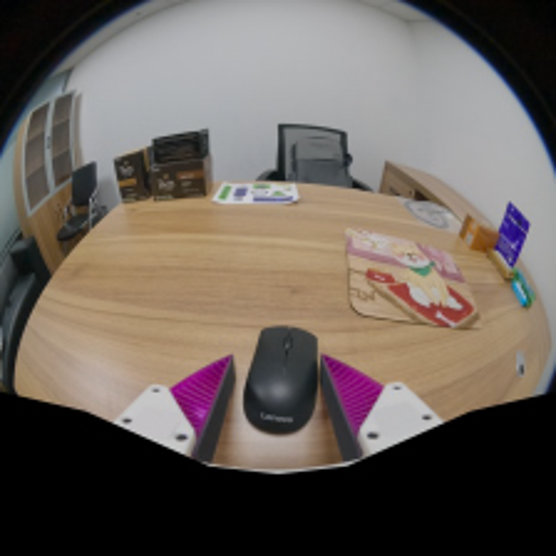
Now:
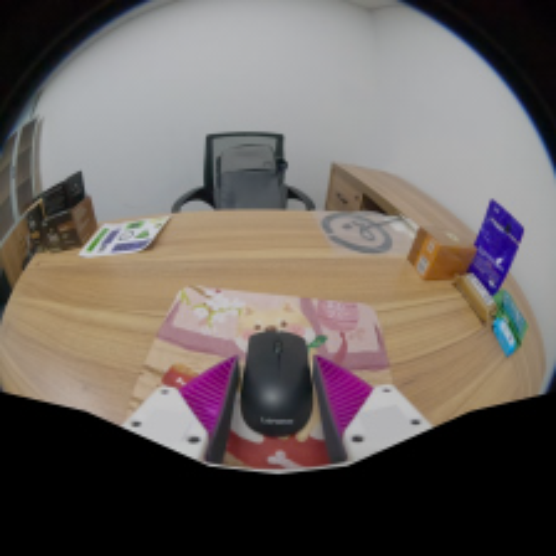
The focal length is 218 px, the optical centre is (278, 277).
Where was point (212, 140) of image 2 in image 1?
[283, 129]
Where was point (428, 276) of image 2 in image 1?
[472, 246]
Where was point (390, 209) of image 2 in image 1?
[439, 203]
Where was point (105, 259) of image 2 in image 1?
[249, 206]
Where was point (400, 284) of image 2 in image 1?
[458, 247]
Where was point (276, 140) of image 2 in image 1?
[340, 136]
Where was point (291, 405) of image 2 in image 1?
moved
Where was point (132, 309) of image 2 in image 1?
[311, 237]
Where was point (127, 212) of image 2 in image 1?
hidden
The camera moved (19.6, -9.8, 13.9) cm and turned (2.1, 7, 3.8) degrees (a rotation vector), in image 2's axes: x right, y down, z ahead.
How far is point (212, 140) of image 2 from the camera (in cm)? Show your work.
Match in image 1: (283, 129)
Lens distortion: too large to triangulate
Estimated depth ≈ 93.7 cm
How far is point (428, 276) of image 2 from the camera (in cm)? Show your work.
Match in image 1: (472, 246)
Lens distortion: too large to triangulate
Estimated depth ≈ 32.1 cm
